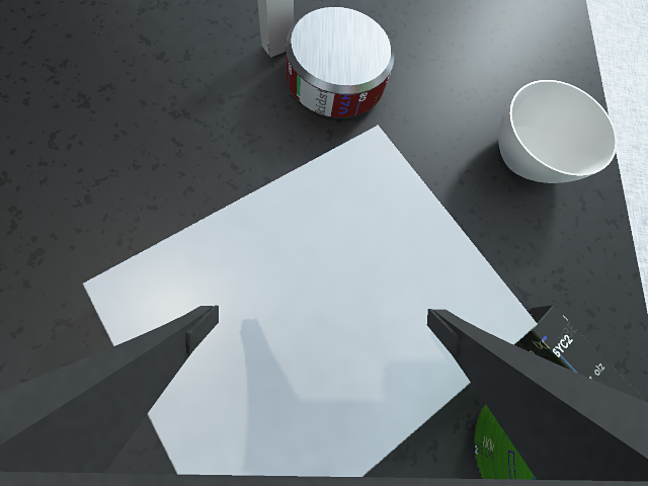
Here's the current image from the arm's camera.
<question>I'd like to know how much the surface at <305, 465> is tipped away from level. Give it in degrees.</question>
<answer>0</answer>
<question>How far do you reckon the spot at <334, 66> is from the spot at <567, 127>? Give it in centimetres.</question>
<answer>20.0</answer>
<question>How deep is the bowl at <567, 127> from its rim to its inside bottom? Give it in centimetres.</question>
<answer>3.5</answer>
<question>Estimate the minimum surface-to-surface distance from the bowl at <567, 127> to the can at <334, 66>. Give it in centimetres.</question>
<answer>9.2</answer>
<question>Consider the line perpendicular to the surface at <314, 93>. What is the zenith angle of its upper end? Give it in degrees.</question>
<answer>90</answer>
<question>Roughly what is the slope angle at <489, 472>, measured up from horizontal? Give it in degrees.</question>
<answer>90</answer>
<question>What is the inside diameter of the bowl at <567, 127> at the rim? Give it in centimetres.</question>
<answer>8.0</answer>
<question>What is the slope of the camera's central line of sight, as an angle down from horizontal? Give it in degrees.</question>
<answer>72</answer>
